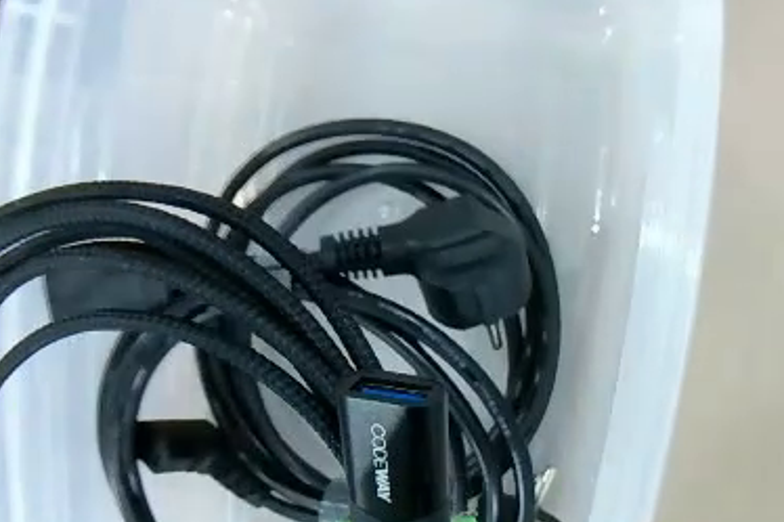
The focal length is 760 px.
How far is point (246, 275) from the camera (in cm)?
14.5
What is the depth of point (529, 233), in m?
0.260
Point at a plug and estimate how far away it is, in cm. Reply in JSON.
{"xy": [464, 248], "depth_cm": 23.1}
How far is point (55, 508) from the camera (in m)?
0.266
